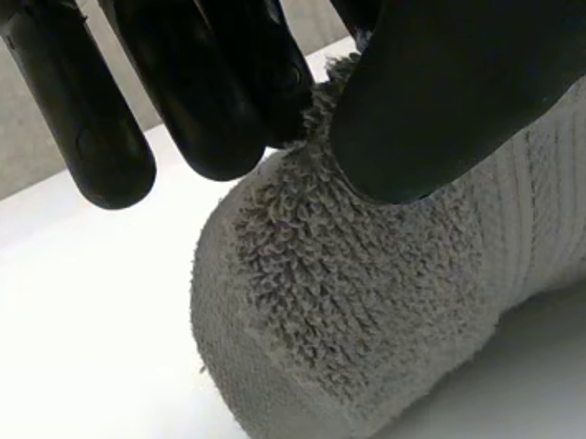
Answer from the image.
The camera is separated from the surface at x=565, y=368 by 25.5 cm.
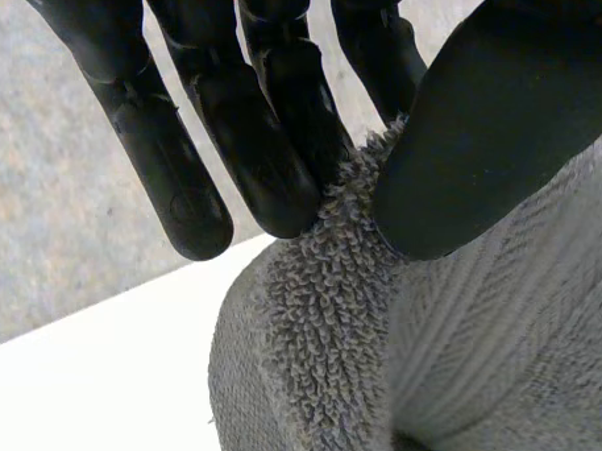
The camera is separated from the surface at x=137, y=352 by 48.1 cm.
